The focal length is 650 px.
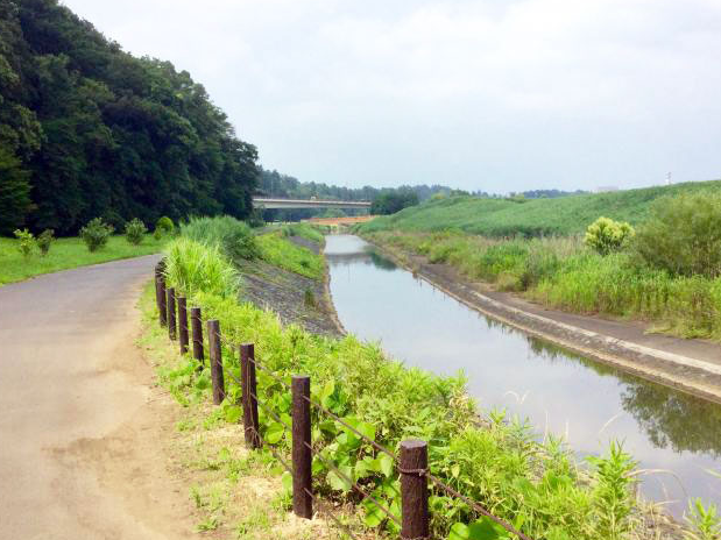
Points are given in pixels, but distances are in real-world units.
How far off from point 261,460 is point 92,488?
4.65 ft

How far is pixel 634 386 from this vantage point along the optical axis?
12.1m

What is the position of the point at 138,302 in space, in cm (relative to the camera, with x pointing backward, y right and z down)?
(-1493, -516, 75)

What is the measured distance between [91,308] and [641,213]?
120ft

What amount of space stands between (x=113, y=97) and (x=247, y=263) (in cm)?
3374

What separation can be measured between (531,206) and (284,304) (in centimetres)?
5026

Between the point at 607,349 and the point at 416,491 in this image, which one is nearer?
the point at 416,491

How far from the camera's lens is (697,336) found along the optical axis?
13.9 meters

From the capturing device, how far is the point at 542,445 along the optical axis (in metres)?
4.42

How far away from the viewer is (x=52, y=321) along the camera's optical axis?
12400mm

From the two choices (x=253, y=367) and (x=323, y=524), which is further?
(x=253, y=367)

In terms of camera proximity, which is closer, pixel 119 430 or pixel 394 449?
pixel 394 449

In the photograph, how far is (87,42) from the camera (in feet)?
179

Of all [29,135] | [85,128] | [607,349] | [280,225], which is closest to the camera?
[607,349]

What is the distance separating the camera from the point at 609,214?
4363 cm

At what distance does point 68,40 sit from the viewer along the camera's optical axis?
51.6 meters

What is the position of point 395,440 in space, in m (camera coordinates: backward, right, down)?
(-4.83, 0.26, 1.29)

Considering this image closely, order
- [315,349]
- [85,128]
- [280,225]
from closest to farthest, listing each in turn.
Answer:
[315,349] < [85,128] < [280,225]

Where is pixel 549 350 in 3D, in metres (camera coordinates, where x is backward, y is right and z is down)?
(-15.77, 4.61, 1.98)

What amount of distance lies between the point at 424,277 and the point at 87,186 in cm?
2667

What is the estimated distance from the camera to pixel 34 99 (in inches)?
1760

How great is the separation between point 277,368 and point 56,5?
53.9 metres

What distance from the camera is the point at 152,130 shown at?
5624 cm
